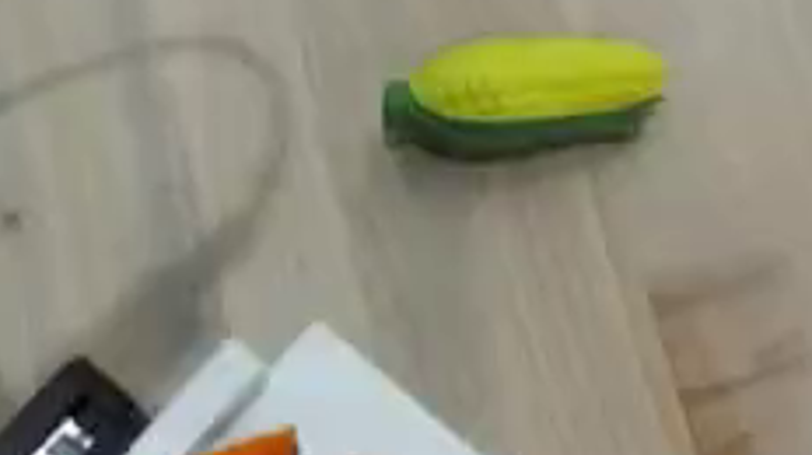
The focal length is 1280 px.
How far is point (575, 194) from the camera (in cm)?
43.0
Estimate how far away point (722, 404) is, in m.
0.42
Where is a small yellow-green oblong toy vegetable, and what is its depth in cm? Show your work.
Location: (516, 96)
Edge pixels: (383, 99), (656, 99)
Span in pixels = 656 − 383 = 273 px
True span ≈ 8.8 cm
Depth = focal length × true span ÷ span in pixels = 1280 × 8.8 ÷ 273 = 41.3 cm
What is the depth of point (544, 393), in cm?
41.8
